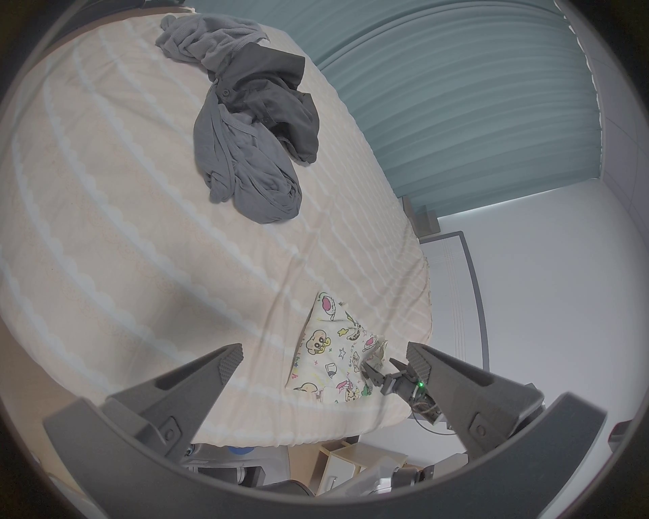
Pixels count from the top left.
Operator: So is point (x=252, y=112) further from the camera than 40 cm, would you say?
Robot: nope
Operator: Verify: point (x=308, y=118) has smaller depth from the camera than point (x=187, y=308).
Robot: nope
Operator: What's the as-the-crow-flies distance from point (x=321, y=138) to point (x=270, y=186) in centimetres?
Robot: about 41.3 cm
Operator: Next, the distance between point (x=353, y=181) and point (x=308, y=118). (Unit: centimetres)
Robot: about 33.4 cm
